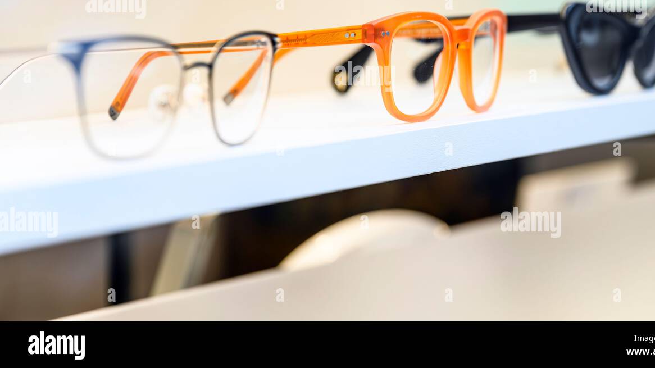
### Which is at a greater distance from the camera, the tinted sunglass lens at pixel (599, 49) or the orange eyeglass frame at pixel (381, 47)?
The tinted sunglass lens is further away.

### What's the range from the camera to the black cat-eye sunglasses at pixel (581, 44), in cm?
37.2cm or so.

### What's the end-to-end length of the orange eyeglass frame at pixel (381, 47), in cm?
Maybe 16.6cm.

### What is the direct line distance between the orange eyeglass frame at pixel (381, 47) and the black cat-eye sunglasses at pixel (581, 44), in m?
Approximately 0.117m.

